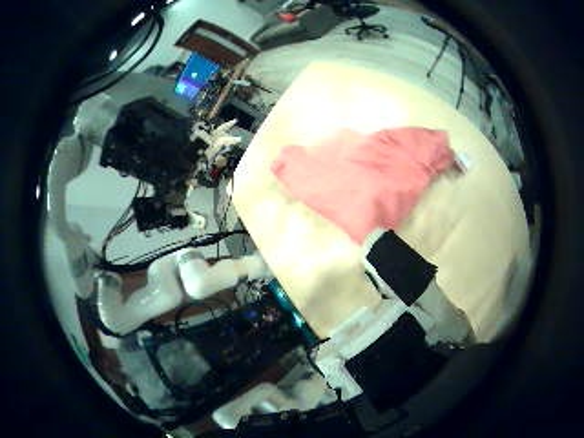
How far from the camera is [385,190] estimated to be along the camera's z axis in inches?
8.81

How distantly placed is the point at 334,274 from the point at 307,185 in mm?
241

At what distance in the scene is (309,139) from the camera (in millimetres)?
393

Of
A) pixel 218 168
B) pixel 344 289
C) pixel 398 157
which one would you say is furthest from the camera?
pixel 218 168

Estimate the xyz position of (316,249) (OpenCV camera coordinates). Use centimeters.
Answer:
(8.2, 9.4, 37.3)

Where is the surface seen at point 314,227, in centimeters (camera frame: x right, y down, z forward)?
(7.7, 3.3, 38.0)

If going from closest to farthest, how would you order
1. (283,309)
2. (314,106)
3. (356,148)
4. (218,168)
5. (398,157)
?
(398,157)
(356,148)
(314,106)
(283,309)
(218,168)

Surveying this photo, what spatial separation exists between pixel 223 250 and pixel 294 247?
173.2 cm

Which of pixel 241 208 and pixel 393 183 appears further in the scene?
pixel 241 208

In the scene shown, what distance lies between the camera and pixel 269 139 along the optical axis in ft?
1.653

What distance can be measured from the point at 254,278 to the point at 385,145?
54.9cm

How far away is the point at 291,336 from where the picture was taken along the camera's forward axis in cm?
45.5

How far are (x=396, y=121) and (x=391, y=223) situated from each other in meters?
0.264

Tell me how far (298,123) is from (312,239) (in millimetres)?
393

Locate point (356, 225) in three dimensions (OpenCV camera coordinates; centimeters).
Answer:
(14.0, 2.0, 26.0)

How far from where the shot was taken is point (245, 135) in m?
1.229

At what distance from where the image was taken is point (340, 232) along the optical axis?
0.335 meters

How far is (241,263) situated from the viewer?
43.9 cm

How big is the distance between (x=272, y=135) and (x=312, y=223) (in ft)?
1.234

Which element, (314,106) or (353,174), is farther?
(314,106)

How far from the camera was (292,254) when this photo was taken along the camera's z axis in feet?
1.379

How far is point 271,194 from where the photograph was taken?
48.3 cm

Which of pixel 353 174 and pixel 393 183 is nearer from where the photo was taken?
pixel 393 183
